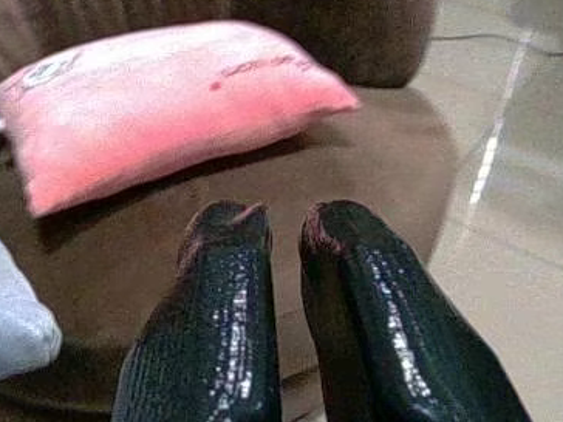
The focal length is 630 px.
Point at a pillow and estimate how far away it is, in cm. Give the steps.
Position in the image: (115, 113)
Edge pixels: (13, 146), (305, 53)
Apparent size = √((305 - 13)² + (146 - 53)²) = 306 px
Physical size ≈ 36.0 cm
Depth = focal length · physical size / apparent size = 630 · 36.0 / 306 = 74.1 cm
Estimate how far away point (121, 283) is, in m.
0.66
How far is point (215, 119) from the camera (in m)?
0.70
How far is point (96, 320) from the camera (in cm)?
63.6
